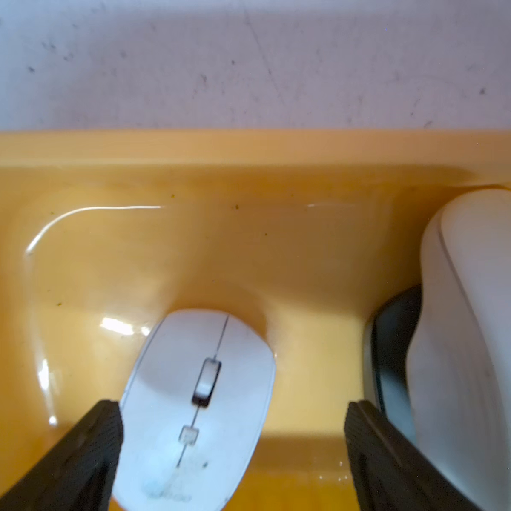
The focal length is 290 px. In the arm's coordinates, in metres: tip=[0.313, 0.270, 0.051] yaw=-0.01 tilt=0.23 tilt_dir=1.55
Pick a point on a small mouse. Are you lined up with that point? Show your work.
Small mouse: pixel (199, 398)
Going straight down, the gripper lands at: (246, 385)
Error right in the picture ≈ -0.018 m
Error up in the picture ≈ -0.004 m
Picture right, in the arm's axes = (cos(yaw), sin(yaw)) = (cos(-0.01), sin(-0.01)) = (1.000, -0.010)
Picture up, in the arm's axes = (-sin(yaw), cos(yaw)) = (0.010, 1.000)
Move = error right × picture right + error up × picture up = -0.018 × (1.000, -0.010) + (-0.004) × (0.010, 1.000) = (-0.018, -0.004) m
Target = tip + move = (0.313, 0.270) + (-0.018, -0.004) = (0.295, 0.266) m
Length of the move = √((-0.018)² + (-0.004)²) = 0.018 m
Lined up (within 0.02 m)? 0.018 < 0.02, so yes
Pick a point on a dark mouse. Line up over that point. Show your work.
Dark mouse: pixel (390, 354)
Going straight down, the gripper lands at: (246, 385)
Error right in the picture ≈ 0.057 m
Error up in the picture ≈ 0.010 m
Picture right, in the arm's axes = (cos(yaw), sin(yaw)) = (cos(-0.01), sin(-0.01)) = (1.000, -0.010)
Picture up, in the arm's axes = (-sin(yaw), cos(yaw)) = (0.010, 1.000)
Move = error right × picture right + error up × picture up = 0.057 × (1.000, -0.010) + 0.010 × (0.010, 1.000) = (0.057, 0.009) m
Target = tip + move = (0.313, 0.270) + (0.057, 0.009) = (0.370, 0.279) m
Length of the move = √(0.057² + 0.009²) = 0.058 m
Lined up before moving (within 0.02 m)? 0.058 ≥ 0.02, so no
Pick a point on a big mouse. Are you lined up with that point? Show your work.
Big mouse: pixel (507, 354)
Going straight down, the gripper lands at: (246, 385)
Error right in the picture ≈ 0.071 m
Error up in the picture ≈ 0.030 m
Picture right, in the arm's axes = (cos(yaw), sin(yaw)) = (cos(-0.01), sin(-0.01)) = (1.000, -0.010)
Picture up, in the arm's axes = (-sin(yaw), cos(yaw)) = (0.010, 1.000)
Move = error right × picture right + error up × picture up = 0.071 × (1.000, -0.010) + 0.030 × (0.010, 1.000) = (0.071, 0.029) m
Target = tip + move = (0.313, 0.270) + (0.071, 0.029) = (0.384, 0.299) m
Length of the move = √(0.071² + 0.029²) = 0.077 m
Lined up (within 0.02 m)? 0.077 ≥ 0.02, so no
